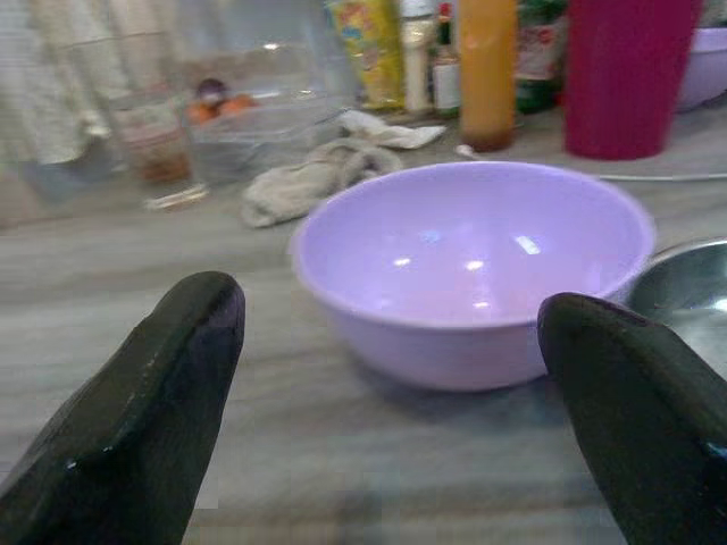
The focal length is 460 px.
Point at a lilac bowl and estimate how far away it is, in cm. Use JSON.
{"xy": [470, 267], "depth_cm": 24.2}
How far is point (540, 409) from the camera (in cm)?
18.1
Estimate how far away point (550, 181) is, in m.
0.226
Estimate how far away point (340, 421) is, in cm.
19.0
